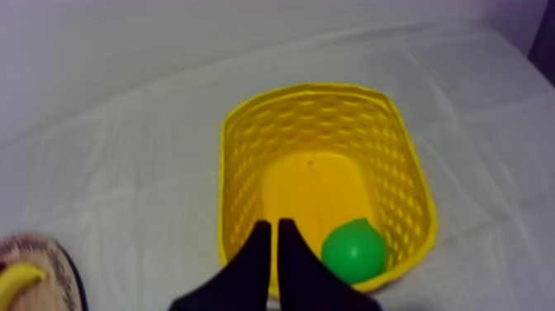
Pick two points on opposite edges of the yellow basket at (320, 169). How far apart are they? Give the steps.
Actual span ≈ 17.4 cm
Opposite edges: (220, 194), (426, 181)
Apparent span = √((426 − 220)² + (194 − 181)²) = 206 px
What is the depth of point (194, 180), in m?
0.39
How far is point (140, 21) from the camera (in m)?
0.43
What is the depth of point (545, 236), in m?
0.30
